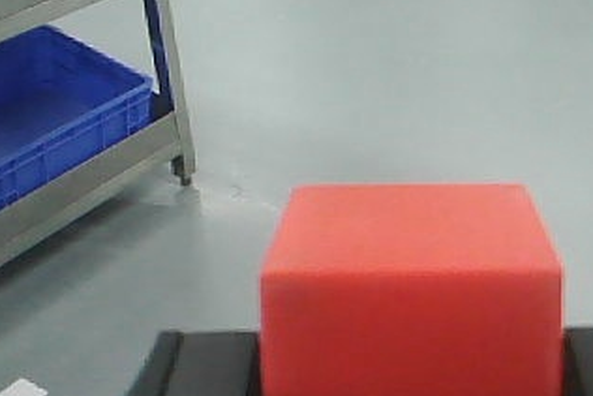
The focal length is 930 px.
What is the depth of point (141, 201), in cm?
194.2
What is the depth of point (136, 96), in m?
1.783
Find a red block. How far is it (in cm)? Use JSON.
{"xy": [411, 340], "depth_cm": 14.0}
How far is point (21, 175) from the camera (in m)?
1.617
